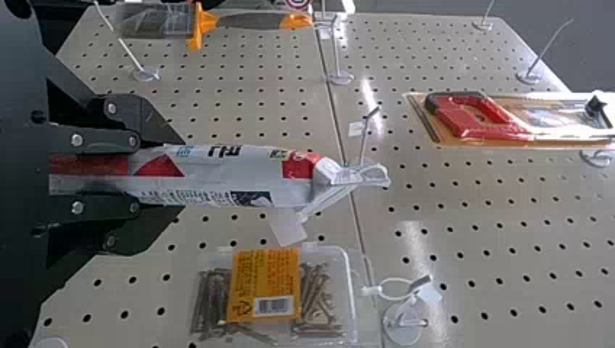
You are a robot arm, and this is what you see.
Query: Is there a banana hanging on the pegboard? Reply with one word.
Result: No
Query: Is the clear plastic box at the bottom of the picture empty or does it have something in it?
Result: The clear box is filled with what look like screws or nails.
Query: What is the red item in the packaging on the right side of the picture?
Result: It looks like a hand tool with a red handle, probably a hacksaw, in clear packaging.
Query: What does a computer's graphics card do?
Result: A graphics card processes and produces the images that are shown on the screen.
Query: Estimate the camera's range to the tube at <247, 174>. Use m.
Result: About 0.109m from the camera.
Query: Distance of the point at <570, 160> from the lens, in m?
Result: About 0.412m.
